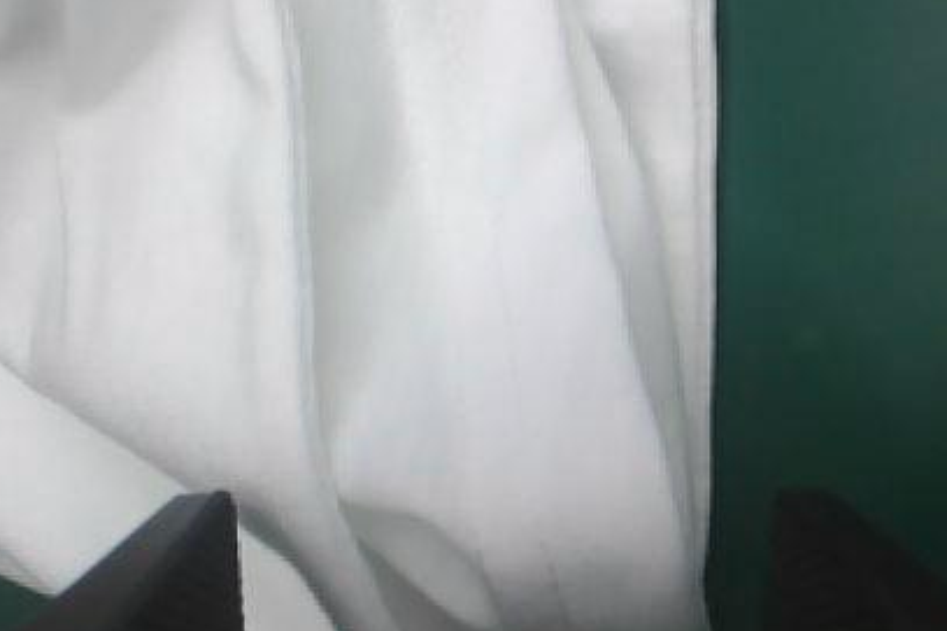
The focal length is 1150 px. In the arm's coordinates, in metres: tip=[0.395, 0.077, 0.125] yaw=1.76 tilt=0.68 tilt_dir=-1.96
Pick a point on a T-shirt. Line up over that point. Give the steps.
T-shirt: at (324, 187)
Where the gripper would land: (589, 535)
Gap right in the picture: about -0.036 m
Gap up in the picture: about 0.042 m
Picture right, in the arm's axes = (cos(yaw), sin(yaw)) = (cos(1.76), sin(1.76)) = (-0.188, 0.982)
Picture up, in the arm's axes = (-sin(yaw), cos(yaw)) = (-0.982, -0.188)
Move = gap right * picture right + gap up * picture up = -0.036 * (-0.188, 0.982) + 0.042 * (-0.982, -0.188) = (-0.034, -0.043) m
New position = tip + move = (0.395, 0.077) + (-0.034, -0.043) = (0.361, 0.034) m
Distance to move = sqrt((-0.034)^2 + (-0.043)^2) = 0.055 m
Already lined up (within 0.02 m)? 0.055 >= 0.02, so no
